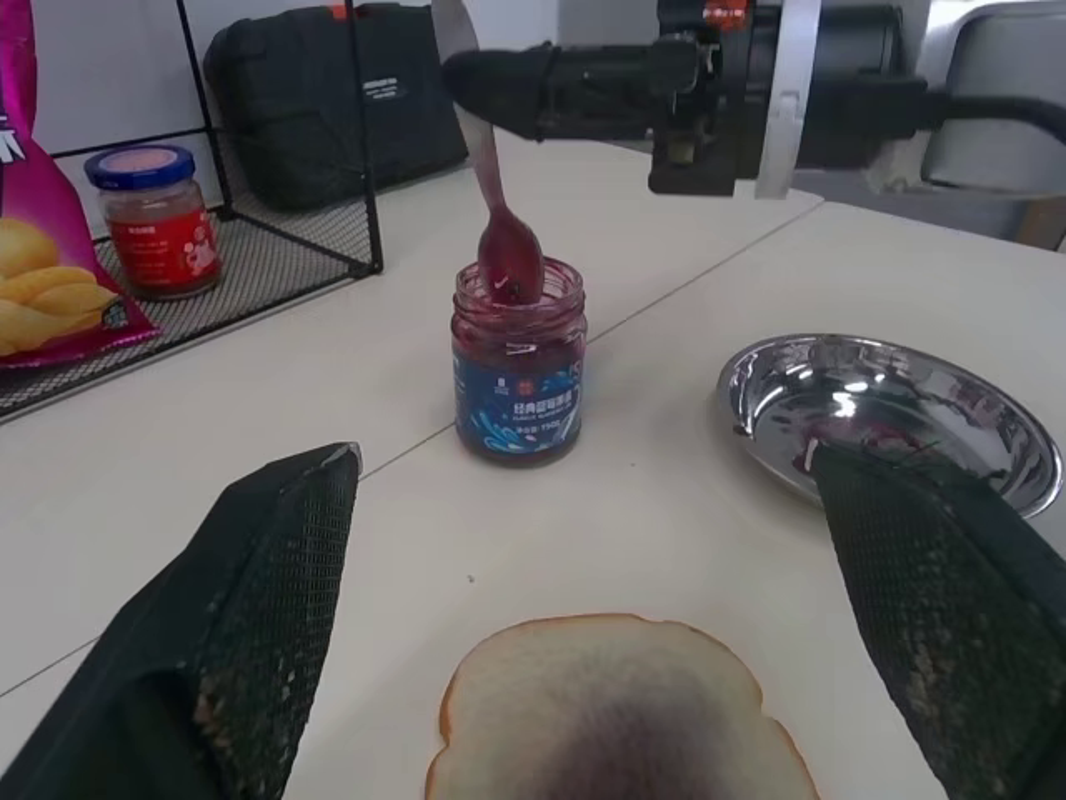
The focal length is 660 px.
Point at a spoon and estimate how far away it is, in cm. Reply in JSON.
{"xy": [508, 249], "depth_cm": 25.0}
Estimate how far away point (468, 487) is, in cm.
28.0
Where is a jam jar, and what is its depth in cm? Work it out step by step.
Position in the image: (517, 354)
Edge pixels: (453, 366), (583, 359)
Size in pixels = sqrt((583 - 453)^2 + (366 - 359)^2) = 130 px
True size: about 5.3 cm
Depth = focal length * true size / size in pixels = 660 * 5.3 / 130 = 26.9 cm
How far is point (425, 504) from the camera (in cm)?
27.1
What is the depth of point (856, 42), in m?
0.180
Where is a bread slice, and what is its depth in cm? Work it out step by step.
Position in the image: (575, 707)
Edge pixels: (442, 707), (760, 707)
Size in pixels = 760 - 442 = 318 px
True size: about 9.1 cm
Depth = focal length * true size / size in pixels = 660 * 9.1 / 318 = 18.9 cm
